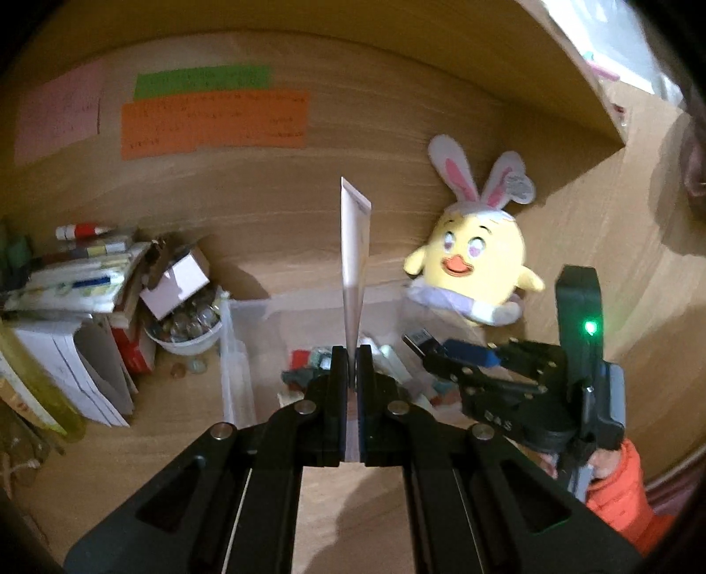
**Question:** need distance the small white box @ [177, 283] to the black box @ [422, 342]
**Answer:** 24 cm

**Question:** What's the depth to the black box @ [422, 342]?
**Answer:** 24 cm

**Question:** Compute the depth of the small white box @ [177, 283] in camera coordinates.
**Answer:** 22 cm

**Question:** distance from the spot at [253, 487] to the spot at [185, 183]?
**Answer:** 29 cm

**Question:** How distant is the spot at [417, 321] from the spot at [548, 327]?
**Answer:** 21 cm

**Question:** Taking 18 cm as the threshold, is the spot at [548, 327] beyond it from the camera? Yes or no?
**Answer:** Yes

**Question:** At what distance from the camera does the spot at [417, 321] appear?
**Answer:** 37 cm

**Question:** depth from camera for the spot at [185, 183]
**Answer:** 23 cm

